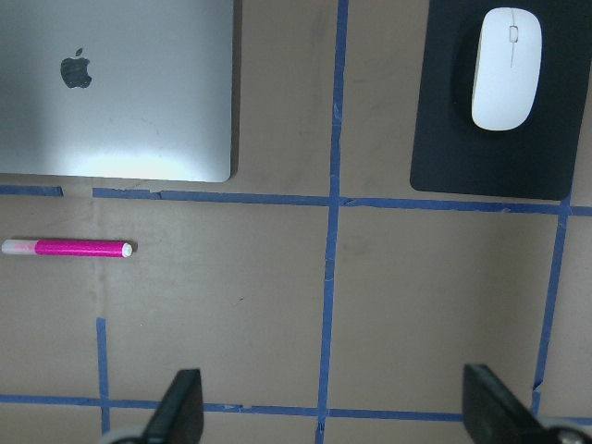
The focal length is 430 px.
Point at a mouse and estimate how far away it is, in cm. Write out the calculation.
Pixel: (506, 67)
Opposite edges: (475, 65), (539, 74)
Size in pixels = √((539 − 475)² + (74 − 65)²) = 65 px
Physical size ≈ 6.1 cm
Distance = focal length × physical size / size in pixels = 430 × 6.1 / 65 = 40.4 cm
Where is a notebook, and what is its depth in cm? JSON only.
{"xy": [121, 83], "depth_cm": 41.9}
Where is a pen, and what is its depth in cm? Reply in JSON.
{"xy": [67, 248], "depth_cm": 44.4}
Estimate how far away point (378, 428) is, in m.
0.488
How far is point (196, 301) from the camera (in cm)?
46.4
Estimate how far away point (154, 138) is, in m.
0.428
